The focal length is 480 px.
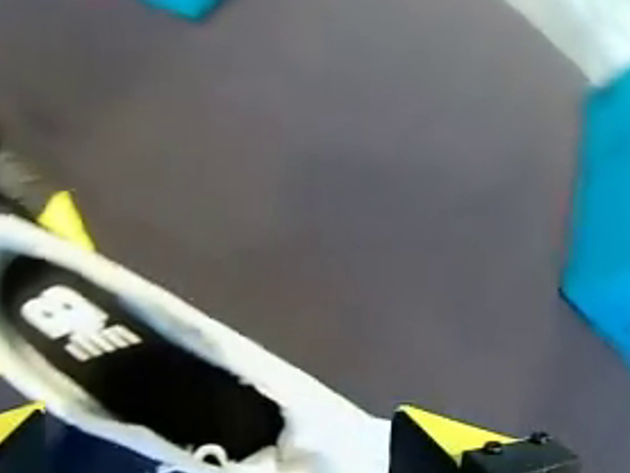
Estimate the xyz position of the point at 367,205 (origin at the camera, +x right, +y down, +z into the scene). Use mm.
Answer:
(40, -23, 362)

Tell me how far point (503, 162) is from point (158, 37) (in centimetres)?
33.1

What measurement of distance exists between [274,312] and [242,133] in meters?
0.131

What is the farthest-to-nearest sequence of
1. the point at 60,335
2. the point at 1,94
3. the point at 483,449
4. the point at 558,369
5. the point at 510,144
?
the point at 510,144
the point at 558,369
the point at 1,94
the point at 60,335
the point at 483,449

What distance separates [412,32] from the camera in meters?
0.442

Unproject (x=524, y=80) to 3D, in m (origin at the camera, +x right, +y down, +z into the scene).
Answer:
(0.246, -0.174, 0.494)

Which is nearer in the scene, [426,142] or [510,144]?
[426,142]

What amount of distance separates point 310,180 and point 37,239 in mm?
209

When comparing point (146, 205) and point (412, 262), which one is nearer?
point (146, 205)

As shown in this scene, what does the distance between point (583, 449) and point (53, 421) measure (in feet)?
1.541

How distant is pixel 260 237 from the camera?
32.3 cm

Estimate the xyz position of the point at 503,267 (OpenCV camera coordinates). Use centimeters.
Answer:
(16.8, 2.6, 40.1)

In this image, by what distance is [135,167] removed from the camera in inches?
11.91

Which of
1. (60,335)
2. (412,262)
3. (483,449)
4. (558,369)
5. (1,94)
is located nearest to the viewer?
(483,449)

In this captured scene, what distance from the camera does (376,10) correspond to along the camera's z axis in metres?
0.433

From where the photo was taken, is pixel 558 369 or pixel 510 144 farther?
pixel 510 144

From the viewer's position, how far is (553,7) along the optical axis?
184.2 centimetres

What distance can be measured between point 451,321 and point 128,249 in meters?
0.247

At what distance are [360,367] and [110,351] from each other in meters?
0.171

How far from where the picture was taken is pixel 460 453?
0.086 meters

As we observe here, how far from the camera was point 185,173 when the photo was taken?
31.5cm

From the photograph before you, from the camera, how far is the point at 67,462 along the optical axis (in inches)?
9.33

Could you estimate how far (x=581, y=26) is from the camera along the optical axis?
73.96 inches
